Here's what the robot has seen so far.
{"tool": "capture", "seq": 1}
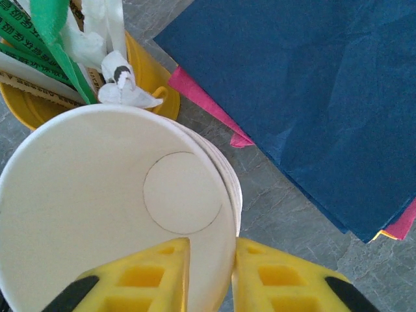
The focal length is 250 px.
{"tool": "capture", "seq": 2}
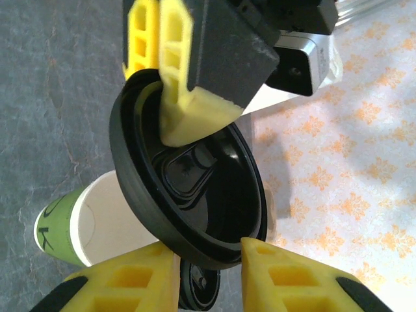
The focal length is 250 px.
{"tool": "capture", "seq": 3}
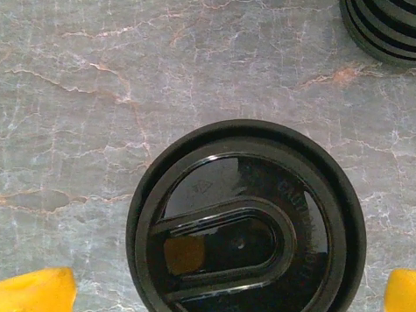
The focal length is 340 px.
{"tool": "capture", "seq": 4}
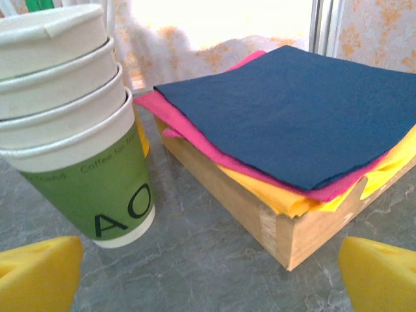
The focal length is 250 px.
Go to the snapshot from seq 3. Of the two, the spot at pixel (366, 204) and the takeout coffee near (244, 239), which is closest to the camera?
the takeout coffee near (244, 239)
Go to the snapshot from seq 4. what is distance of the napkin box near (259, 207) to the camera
160 millimetres
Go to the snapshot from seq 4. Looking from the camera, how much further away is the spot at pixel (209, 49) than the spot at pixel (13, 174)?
159 millimetres
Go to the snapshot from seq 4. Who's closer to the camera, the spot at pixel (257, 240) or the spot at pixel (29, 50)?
the spot at pixel (29, 50)
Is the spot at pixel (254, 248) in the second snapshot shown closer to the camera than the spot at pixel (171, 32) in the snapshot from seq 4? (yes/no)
yes
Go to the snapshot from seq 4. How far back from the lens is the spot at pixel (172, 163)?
282 millimetres
